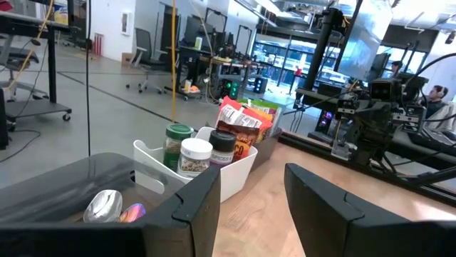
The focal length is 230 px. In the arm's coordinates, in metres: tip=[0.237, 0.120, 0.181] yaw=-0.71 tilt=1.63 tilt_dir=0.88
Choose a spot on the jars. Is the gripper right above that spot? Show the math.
Jars: at (194, 153)
Spot straight below the gripper: below the picture
Offset right in the picture: about -0.044 m
Offset up in the picture: about 0.189 m
Picture right, in the arm's axes = (cos(yaw), sin(yaw)) = (cos(-0.71), sin(-0.71)) = (0.758, -0.652)
Picture up, in the arm's axes = (-sin(yaw), cos(yaw)) = (0.652, 0.758)
Move = offset right * picture right + offset up * picture up = -0.044 * (0.758, -0.652) + 0.189 * (0.652, 0.758) = (0.090, 0.172) m
New position = tip + move = (0.237, 0.120) + (0.090, 0.172) = (0.327, 0.292) m
Length of the move = sqrt(0.090^2 + 0.172^2) = 0.194 m
Lined up (within 0.02 m)? 0.194 >= 0.02, so no
